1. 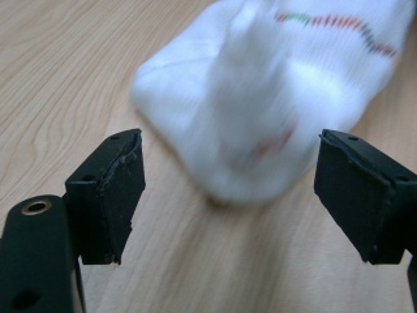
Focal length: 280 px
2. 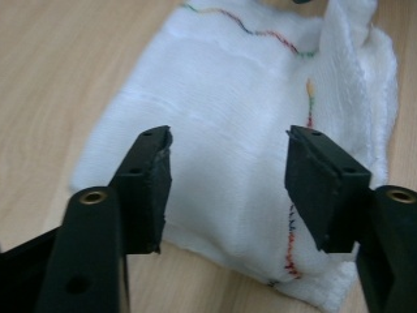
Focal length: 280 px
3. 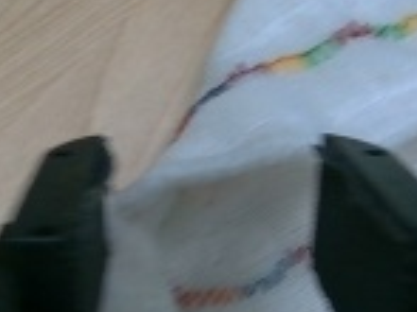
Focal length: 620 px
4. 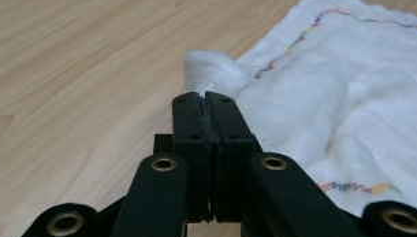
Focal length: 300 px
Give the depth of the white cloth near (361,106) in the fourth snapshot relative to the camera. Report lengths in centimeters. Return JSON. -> {"value_cm": 22.0}
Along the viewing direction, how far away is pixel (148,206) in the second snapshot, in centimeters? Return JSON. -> {"value_cm": 7.8}
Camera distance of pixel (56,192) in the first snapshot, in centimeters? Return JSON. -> {"value_cm": 14.1}
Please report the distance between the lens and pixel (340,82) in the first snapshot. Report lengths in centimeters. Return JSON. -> {"value_cm": 11.6}
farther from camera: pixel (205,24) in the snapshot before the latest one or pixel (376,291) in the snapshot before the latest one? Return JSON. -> {"value": "pixel (205,24) in the snapshot before the latest one"}
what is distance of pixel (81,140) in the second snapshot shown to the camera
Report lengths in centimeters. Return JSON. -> {"value_cm": 16.0}
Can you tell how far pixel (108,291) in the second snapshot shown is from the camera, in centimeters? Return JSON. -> {"value_cm": 4.8}
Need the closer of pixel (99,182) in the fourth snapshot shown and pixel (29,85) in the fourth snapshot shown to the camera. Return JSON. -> {"value": "pixel (99,182) in the fourth snapshot shown"}
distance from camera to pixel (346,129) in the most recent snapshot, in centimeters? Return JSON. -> {"value_cm": 20.7}
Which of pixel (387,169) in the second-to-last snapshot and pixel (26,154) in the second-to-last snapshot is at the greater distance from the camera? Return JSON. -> {"value": "pixel (26,154) in the second-to-last snapshot"}
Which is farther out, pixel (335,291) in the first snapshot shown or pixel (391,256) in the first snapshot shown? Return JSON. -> {"value": "pixel (335,291) in the first snapshot shown"}
